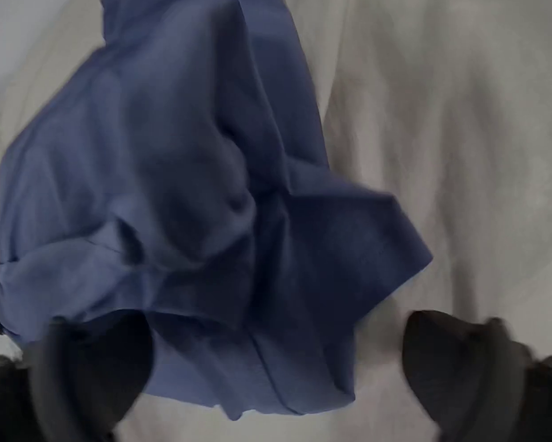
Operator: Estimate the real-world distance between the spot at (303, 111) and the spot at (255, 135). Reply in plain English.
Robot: I'd say 2.5cm.
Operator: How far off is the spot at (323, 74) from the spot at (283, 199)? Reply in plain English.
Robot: About 7.0cm apart.
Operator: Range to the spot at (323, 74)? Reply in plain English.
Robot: Approximately 11.1cm.
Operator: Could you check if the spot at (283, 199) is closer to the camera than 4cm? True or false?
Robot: False.
